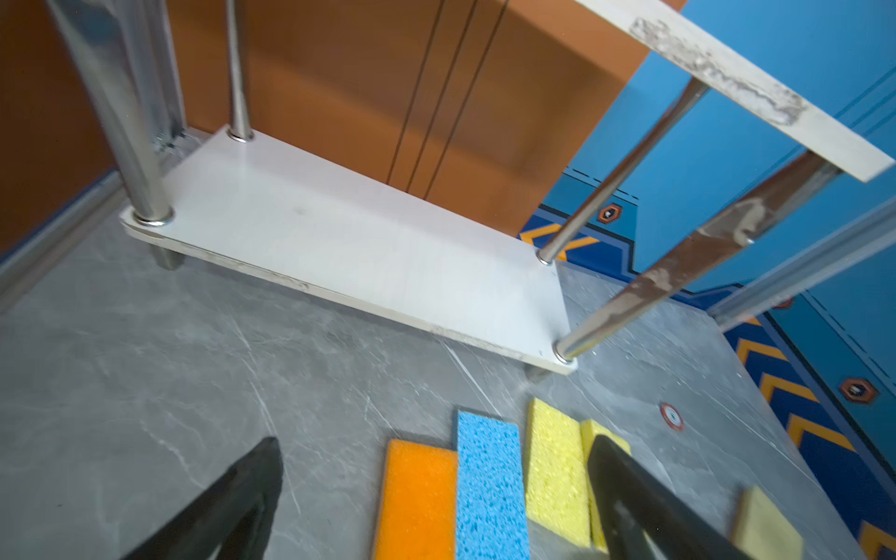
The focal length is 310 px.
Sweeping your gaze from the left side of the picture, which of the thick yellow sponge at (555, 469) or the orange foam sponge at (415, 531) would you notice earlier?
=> the orange foam sponge
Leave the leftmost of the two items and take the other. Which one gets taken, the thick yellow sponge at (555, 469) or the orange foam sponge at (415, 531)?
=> the thick yellow sponge
